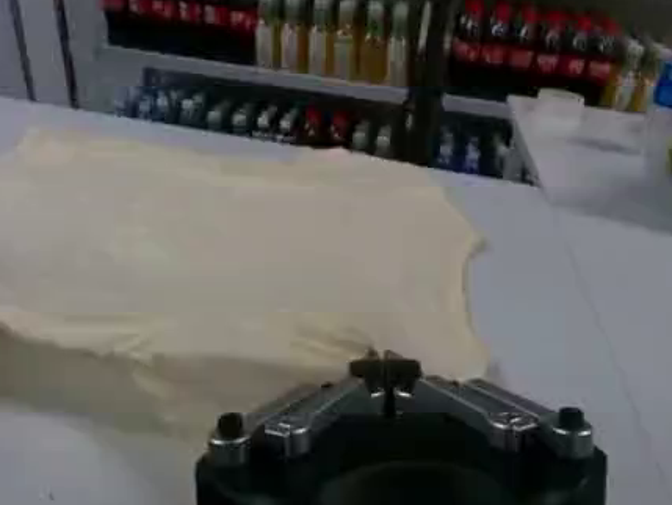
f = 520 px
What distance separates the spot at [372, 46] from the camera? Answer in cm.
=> Around 140.6cm.
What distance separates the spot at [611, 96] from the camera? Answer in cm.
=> Around 136.0cm.
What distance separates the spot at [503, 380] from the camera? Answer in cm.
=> Around 37.7cm.
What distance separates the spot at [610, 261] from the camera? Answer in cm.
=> Around 55.7cm.
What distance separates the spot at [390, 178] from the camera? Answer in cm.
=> Around 69.1cm.
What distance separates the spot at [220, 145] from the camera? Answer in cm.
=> Around 73.6cm.
